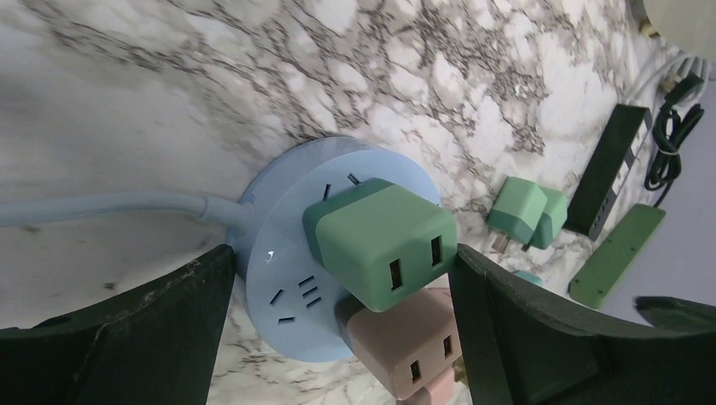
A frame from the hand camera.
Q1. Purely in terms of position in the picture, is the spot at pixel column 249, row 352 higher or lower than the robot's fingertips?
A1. lower

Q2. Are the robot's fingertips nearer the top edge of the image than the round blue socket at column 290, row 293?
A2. yes

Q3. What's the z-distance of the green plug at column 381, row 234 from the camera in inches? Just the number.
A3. 4.8

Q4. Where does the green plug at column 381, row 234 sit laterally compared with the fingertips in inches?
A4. 0.5 right

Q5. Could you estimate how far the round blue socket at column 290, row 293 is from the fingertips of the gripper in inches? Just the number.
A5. 1.1

